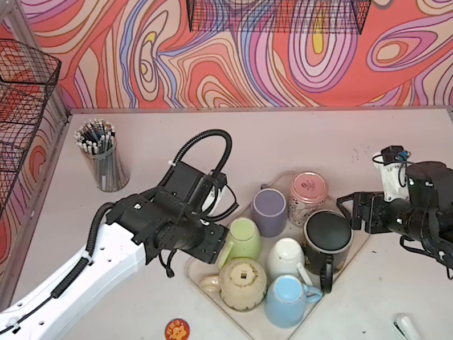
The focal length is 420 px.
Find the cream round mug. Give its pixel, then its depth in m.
(241, 283), 0.805 m
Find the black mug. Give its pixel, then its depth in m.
(326, 246), 0.826 m
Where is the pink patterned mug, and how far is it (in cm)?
(307, 190), 91.9 cm
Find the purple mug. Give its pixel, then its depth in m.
(269, 205), 0.929 m
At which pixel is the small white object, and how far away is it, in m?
(403, 323), 0.819 m
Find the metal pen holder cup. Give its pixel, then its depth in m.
(109, 171), 1.008 m
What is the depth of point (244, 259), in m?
0.854
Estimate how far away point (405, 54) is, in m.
1.141
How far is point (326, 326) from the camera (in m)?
0.849
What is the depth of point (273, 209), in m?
0.922
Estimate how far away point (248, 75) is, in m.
1.183
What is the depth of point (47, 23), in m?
1.036
